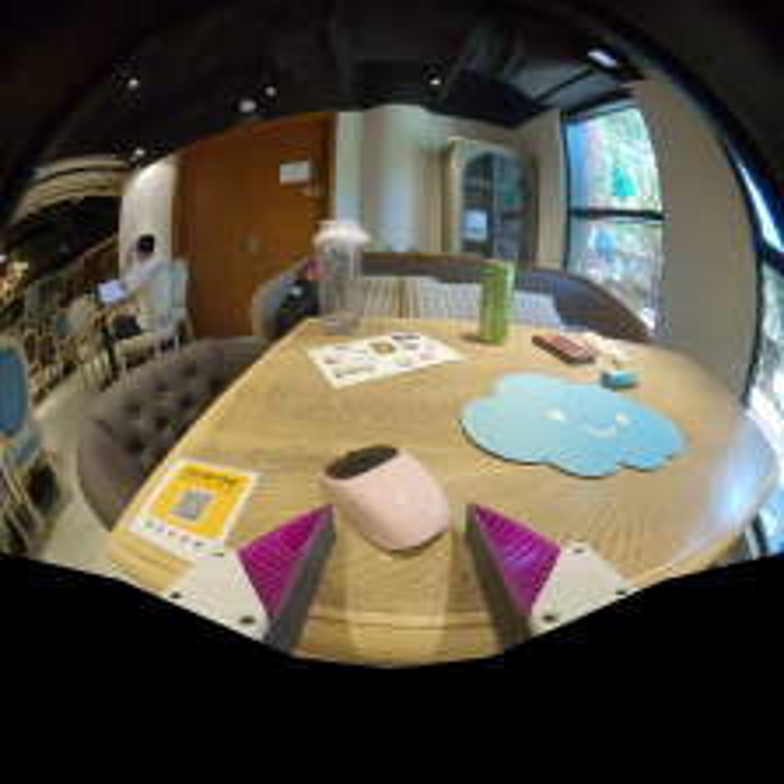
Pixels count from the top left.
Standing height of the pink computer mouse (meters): 0.03
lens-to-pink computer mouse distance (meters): 0.19
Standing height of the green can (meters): 0.15
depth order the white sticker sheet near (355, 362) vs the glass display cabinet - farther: glass display cabinet
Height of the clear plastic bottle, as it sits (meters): 0.21
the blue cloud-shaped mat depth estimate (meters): 0.32
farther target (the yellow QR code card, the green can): green can
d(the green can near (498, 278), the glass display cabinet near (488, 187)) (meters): 2.47
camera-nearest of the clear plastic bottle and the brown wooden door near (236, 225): clear plastic bottle
